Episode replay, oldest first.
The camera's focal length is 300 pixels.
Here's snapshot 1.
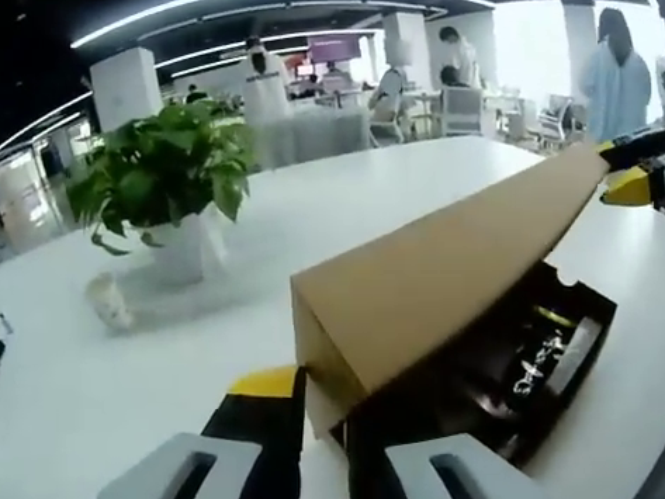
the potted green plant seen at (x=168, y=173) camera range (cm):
37
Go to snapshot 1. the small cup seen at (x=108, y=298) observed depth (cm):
36
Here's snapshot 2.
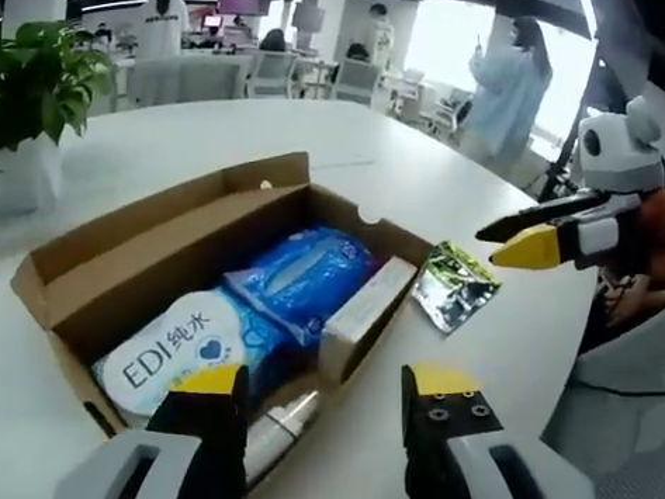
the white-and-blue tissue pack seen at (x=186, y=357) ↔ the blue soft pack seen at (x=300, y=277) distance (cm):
11
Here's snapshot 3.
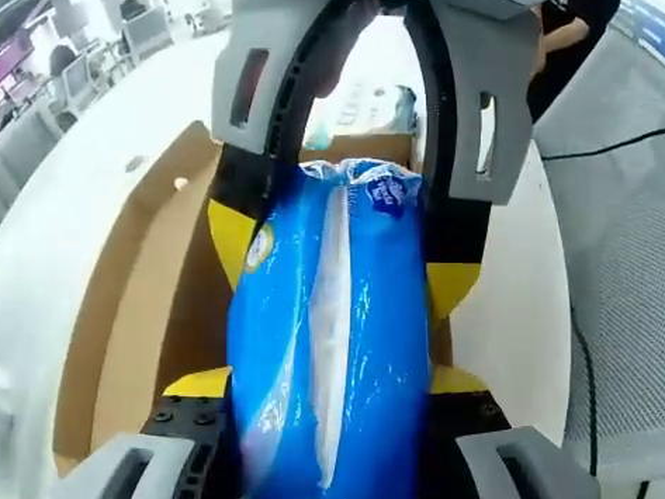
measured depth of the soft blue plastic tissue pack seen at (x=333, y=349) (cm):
8
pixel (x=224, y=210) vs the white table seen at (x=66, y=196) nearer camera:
pixel (x=224, y=210)
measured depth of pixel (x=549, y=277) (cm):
23
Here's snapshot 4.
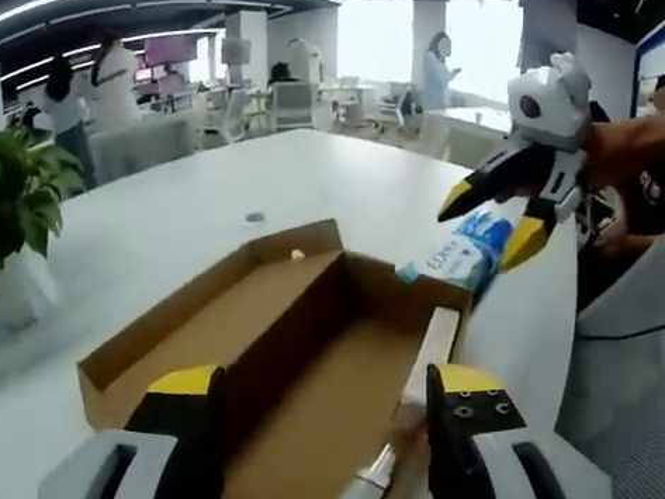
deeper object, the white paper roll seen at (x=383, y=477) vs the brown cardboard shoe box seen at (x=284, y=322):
brown cardboard shoe box
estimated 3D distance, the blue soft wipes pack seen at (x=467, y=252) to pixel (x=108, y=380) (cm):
47
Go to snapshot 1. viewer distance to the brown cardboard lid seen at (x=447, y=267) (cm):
10
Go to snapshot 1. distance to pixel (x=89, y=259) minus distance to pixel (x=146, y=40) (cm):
-282
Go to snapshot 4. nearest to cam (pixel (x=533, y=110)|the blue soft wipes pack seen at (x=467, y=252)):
pixel (x=533, y=110)
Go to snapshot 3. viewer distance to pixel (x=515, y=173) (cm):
8
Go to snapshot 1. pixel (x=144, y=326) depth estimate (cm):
40
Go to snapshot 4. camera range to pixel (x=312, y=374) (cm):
30
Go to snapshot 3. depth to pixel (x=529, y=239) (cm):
25
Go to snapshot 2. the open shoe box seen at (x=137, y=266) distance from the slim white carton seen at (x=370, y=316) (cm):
18
